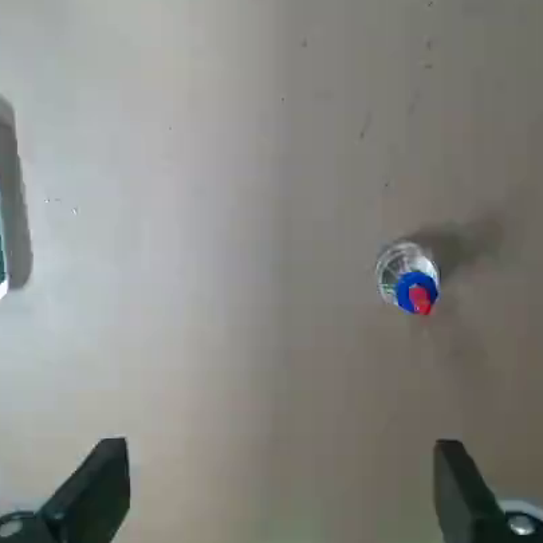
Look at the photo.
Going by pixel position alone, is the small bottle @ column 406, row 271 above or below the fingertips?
above
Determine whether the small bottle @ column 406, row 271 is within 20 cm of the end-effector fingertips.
no
